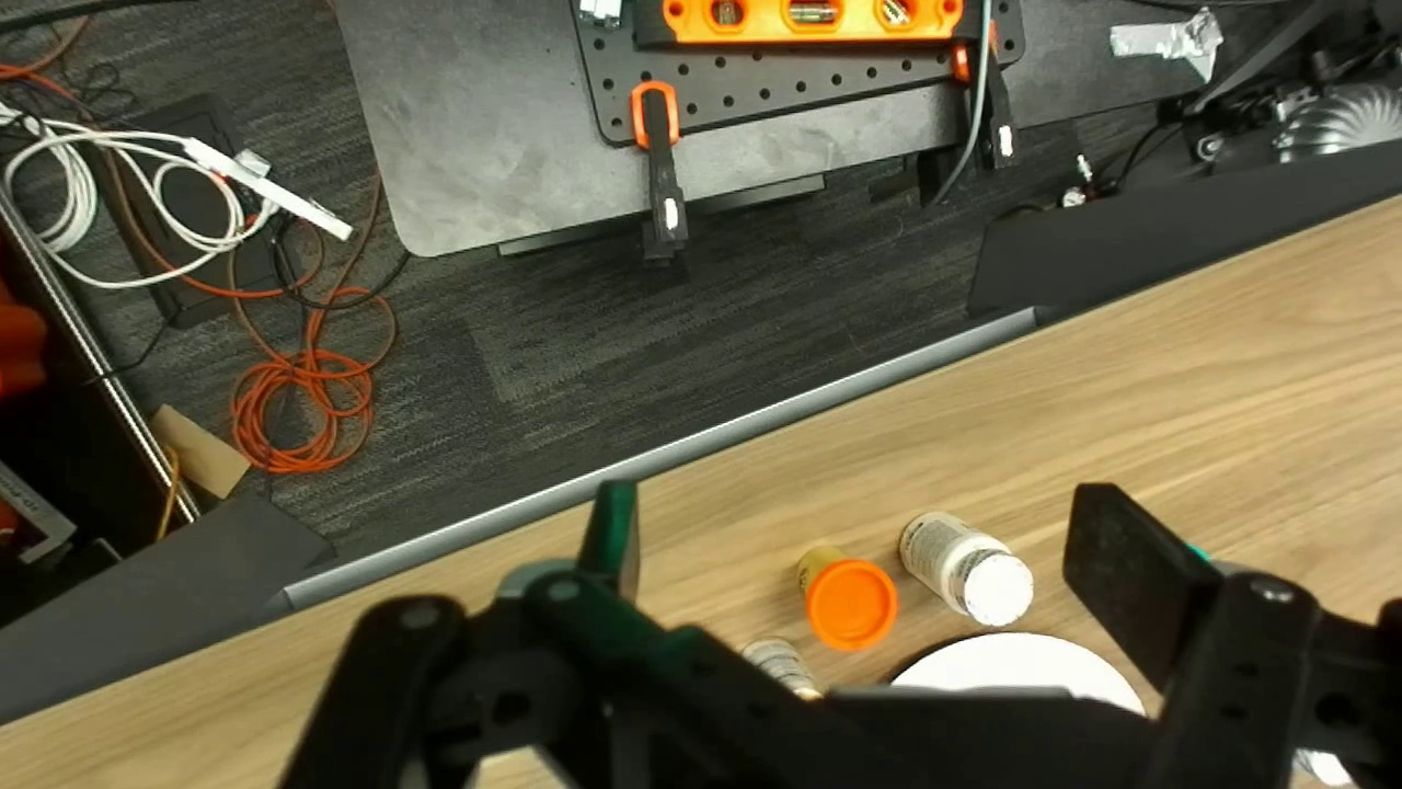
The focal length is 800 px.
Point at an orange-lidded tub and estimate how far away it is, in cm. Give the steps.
Location: (851, 605)
Edges: (843, 555), (858, 650)
Span in the image = √((858 - 843)² + (650 - 555)²) = 96 px
Actual span ≈ 5.5 cm
Depth = focal length · actual span / span in the image = 800 · 5.5 / 96 = 45.8 cm
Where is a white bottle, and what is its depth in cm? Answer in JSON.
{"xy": [963, 571], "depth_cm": 43.4}
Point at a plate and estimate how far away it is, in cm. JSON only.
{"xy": [1020, 662], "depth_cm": 50.2}
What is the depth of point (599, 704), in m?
0.10
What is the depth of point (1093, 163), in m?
1.65
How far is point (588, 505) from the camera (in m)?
0.48
